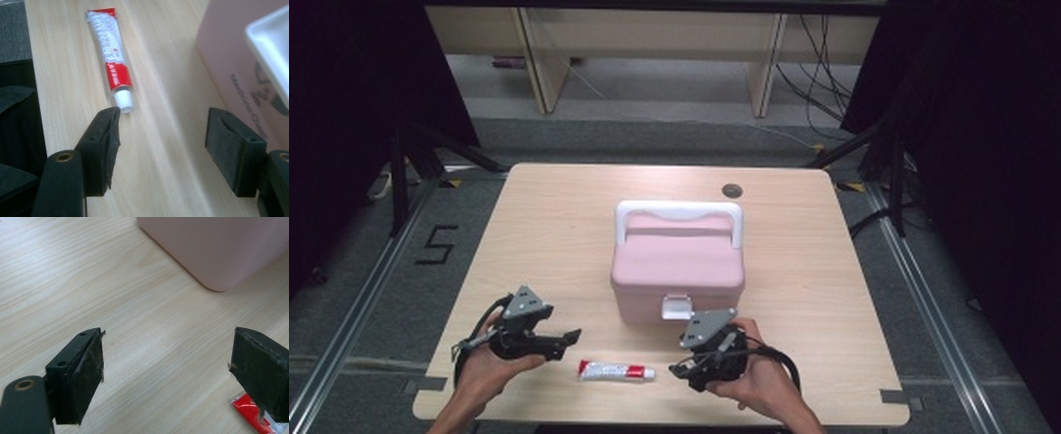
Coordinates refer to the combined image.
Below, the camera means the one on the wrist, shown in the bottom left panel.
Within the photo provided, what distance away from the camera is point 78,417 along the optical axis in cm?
7.2

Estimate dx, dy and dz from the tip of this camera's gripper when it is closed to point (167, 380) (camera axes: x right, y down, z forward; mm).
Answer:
(3, 34, 35)

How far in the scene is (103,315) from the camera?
0.573 feet

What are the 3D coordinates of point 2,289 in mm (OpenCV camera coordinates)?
(-131, -33, 186)

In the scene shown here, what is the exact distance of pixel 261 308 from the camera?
180 millimetres

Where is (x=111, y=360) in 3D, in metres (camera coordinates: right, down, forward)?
(-0.026, 0.027, 0.155)

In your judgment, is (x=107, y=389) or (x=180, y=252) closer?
(x=107, y=389)

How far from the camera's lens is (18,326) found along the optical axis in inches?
6.63

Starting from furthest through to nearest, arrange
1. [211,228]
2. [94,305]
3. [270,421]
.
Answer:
1. [94,305]
2. [211,228]
3. [270,421]

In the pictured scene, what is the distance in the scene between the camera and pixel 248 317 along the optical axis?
17.6 cm

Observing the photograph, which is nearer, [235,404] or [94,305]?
[235,404]

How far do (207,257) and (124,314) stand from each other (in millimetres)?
88

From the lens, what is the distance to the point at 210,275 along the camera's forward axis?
0.179 m

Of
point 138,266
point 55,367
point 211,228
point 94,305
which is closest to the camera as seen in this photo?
point 55,367

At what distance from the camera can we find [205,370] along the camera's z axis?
15.2 centimetres

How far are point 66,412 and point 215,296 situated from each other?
16.2 cm

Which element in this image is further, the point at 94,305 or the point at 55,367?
the point at 94,305

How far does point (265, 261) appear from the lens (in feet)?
0.613

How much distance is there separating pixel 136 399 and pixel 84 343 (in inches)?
3.04

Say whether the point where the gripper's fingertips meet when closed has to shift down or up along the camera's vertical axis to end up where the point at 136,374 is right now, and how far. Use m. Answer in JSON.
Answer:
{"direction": "down", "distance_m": 0.030}

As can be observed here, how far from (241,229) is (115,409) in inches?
6.07

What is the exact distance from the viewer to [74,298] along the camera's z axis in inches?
7.20

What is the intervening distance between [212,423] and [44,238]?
0.246 m

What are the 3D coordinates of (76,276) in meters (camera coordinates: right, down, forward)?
(-0.067, -0.049, 0.196)

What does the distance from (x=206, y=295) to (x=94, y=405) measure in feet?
0.446

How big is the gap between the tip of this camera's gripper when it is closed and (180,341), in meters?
0.053

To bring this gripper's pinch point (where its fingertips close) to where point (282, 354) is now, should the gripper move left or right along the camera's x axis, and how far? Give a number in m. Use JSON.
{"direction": "right", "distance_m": 0.036}
